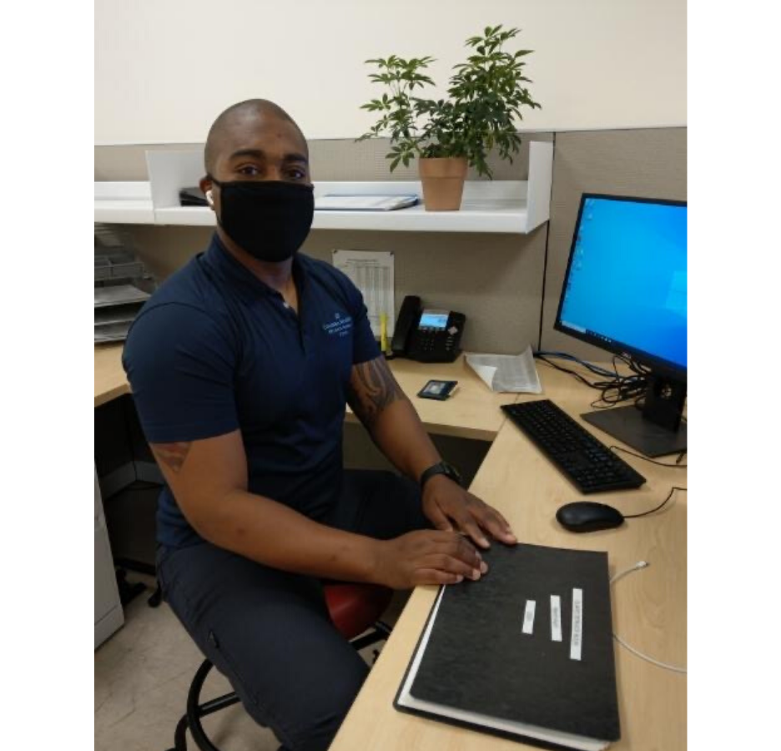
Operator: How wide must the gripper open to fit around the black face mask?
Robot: 0.5 feet
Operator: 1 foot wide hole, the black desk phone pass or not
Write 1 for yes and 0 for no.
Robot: 1
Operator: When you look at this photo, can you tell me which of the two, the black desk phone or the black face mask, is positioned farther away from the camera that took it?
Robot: the black desk phone
